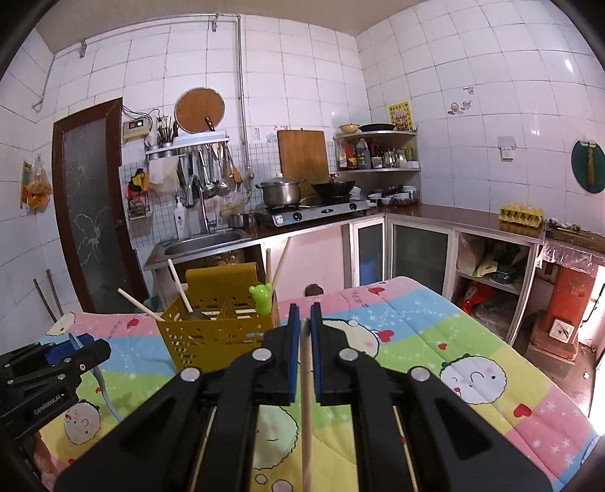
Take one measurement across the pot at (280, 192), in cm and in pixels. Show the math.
Real size ≈ 23.6 cm
Edge pixels: (262, 194), (300, 188)
Size in pixels = sqrt((300 - 262)^2 + (194 - 188)^2) = 38 px
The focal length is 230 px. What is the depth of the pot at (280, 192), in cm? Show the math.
Depth = focal length * real size / size in pixels = 230 * 23.6 / 38 = 142.8 cm
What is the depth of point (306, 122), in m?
1.770
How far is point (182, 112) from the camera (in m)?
1.274
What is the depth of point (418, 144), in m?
1.722
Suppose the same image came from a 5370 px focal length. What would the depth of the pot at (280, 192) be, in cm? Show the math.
Depth = focal length * real size / size in pixels = 5370 * 23.6 / 38 = 3335.1 cm
